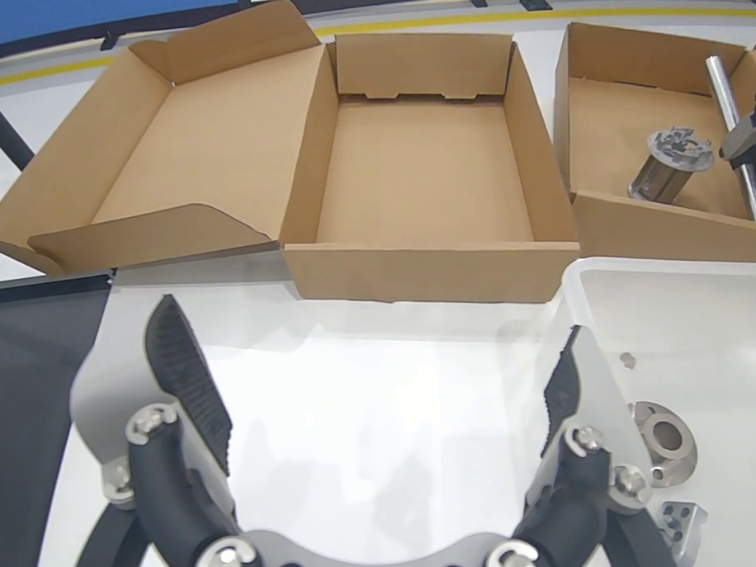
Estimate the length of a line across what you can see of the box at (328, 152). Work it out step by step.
Actual size ≈ 45.7 cm
Endpoints: (59, 128), (557, 173)
Size in pixels = sqrt((557 - 59)^2 + (173 - 128)^2) = 500 px
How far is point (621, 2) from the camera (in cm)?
165.9
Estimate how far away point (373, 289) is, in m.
0.316
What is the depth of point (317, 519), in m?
0.248
